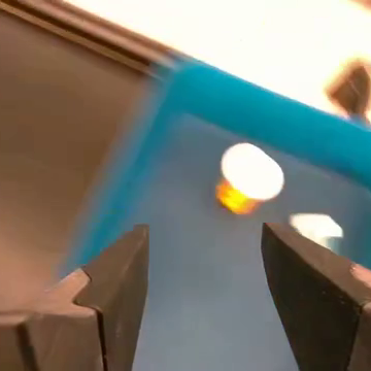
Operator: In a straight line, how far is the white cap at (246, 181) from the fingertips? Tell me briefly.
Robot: I estimate 3.6 inches.
